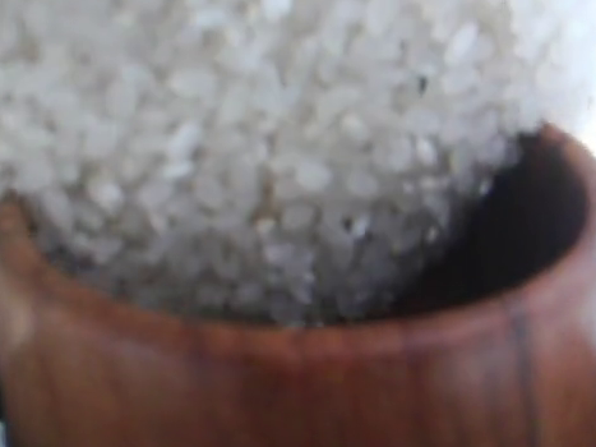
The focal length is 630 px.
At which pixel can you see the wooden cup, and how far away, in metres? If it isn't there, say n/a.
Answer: (317,395), 0.058 m
